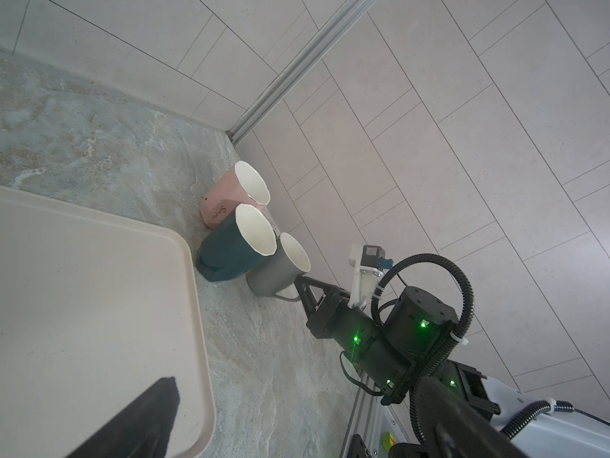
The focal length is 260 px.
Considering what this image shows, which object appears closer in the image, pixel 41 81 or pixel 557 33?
pixel 41 81

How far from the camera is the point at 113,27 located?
0.399 meters

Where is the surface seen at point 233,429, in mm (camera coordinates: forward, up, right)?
(311, -240, -92)

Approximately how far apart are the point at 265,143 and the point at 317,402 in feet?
2.068

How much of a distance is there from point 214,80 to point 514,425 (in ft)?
2.417

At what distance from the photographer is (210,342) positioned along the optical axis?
349 millimetres

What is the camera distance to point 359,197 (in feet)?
2.223

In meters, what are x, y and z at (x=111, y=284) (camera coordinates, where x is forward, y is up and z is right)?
(0.282, -0.059, -0.221)

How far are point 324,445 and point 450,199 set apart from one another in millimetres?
539

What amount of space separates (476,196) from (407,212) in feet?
0.473

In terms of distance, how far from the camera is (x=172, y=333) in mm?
310

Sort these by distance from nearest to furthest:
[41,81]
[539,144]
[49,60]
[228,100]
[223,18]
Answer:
[41,81], [49,60], [223,18], [539,144], [228,100]

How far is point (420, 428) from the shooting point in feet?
0.292

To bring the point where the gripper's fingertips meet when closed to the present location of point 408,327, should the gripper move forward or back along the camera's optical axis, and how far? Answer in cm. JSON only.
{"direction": "forward", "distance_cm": 19.8}

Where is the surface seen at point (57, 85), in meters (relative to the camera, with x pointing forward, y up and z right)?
(0.364, 0.191, -0.352)

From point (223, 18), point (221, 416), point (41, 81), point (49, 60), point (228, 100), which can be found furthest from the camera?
point (228, 100)

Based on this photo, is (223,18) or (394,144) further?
(394,144)

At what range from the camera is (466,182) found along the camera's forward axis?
23.21 inches

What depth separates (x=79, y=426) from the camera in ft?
0.665

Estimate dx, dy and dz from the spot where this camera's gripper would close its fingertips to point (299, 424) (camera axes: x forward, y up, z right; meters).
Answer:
(0.311, -0.244, -0.005)

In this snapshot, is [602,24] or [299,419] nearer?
[299,419]

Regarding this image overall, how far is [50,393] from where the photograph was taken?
0.200 metres

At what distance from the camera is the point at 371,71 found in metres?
0.638

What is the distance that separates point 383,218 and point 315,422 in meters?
0.447

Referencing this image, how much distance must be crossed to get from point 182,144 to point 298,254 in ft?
1.058

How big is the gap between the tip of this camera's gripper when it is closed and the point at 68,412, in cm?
24.3

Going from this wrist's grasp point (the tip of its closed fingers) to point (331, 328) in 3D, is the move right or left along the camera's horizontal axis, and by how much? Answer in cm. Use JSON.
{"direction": "right", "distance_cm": 4.1}
